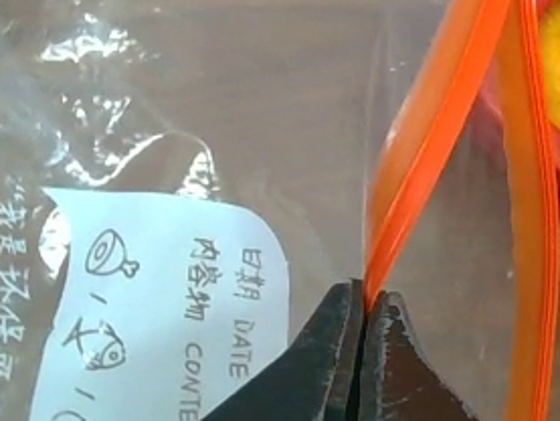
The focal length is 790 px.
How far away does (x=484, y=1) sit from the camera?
139 millimetres

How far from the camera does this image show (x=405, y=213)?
0.136 metres

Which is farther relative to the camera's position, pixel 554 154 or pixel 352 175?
pixel 352 175

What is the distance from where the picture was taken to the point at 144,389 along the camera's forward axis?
310mm

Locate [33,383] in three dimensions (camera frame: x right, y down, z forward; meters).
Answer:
(-0.090, 0.064, 0.314)

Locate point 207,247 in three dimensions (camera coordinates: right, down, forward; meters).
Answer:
(-0.028, 0.015, 0.325)

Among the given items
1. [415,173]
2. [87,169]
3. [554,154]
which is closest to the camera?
[415,173]

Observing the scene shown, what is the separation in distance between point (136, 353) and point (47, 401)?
35 mm

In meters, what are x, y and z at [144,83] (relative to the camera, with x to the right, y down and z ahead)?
(-0.054, -0.052, 0.332)

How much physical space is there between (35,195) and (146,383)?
84mm

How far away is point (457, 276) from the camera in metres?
0.346

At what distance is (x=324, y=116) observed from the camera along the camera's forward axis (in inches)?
13.52

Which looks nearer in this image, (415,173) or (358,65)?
(415,173)

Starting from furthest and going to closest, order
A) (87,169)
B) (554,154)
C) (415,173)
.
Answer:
(87,169), (554,154), (415,173)

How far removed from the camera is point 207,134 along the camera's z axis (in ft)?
1.095

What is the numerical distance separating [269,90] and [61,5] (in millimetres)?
89

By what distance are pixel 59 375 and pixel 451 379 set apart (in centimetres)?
15.8

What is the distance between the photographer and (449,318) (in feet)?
1.126

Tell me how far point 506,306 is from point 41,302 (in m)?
0.193

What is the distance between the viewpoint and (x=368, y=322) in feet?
0.417

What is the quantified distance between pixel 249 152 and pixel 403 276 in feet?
0.278

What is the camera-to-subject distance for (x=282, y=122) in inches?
13.38
